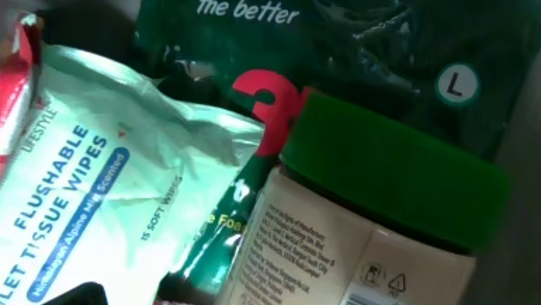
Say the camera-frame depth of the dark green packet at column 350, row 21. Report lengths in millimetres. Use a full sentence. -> The estimated depth of the dark green packet at column 350, row 21 from the camera is 161 millimetres.
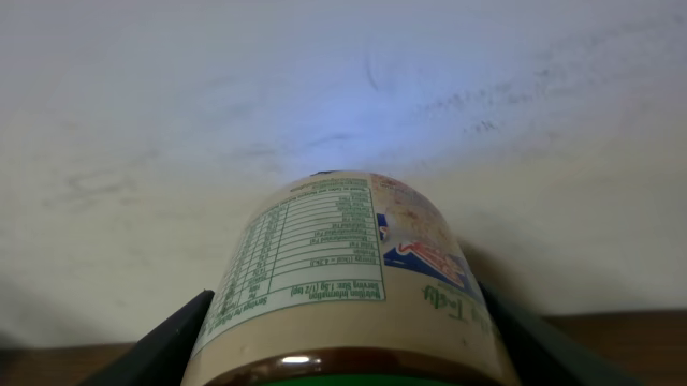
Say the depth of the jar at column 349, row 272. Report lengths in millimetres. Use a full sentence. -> The estimated depth of the jar at column 349, row 272 from the camera is 67 millimetres.
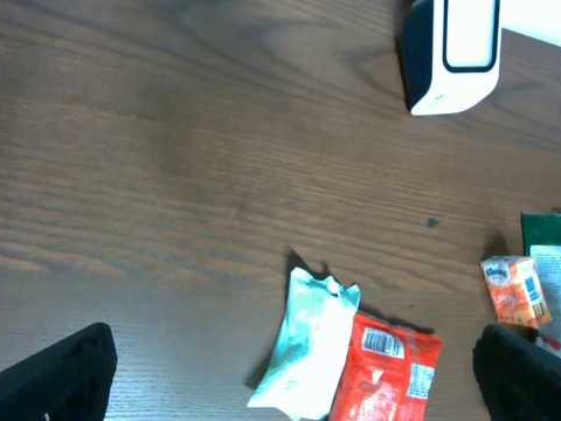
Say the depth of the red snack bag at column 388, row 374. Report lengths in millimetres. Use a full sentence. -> The estimated depth of the red snack bag at column 388, row 374 from the camera is 352 millimetres.
